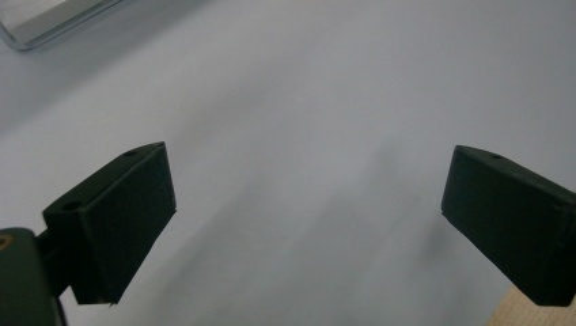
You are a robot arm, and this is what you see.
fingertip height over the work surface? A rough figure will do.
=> 20 millimeters
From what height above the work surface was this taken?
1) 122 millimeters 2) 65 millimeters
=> 1)
